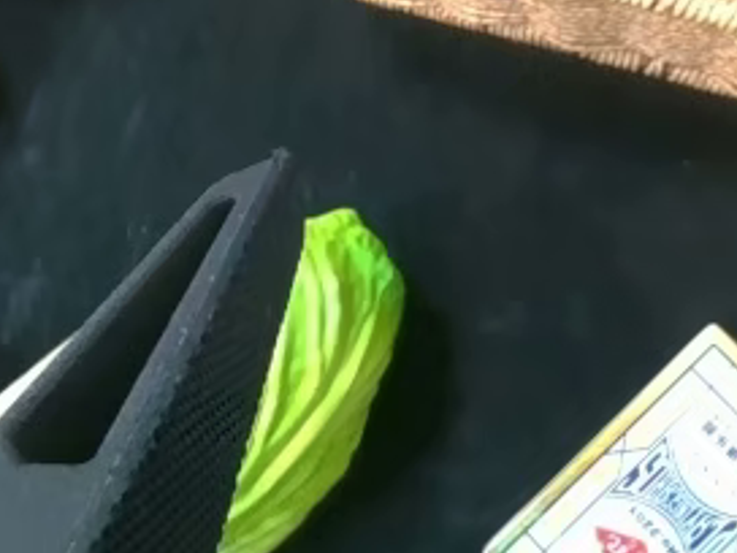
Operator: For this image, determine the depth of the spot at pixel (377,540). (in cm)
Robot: 29.2 cm.
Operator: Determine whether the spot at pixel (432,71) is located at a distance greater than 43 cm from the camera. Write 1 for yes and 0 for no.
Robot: 0
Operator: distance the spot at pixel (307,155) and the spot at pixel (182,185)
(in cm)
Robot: 4.7 cm.
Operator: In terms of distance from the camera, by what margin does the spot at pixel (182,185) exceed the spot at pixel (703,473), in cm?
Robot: 8.5 cm.
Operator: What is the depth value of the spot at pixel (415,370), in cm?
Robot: 29.4 cm.
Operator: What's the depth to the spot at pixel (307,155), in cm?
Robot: 31.5 cm.
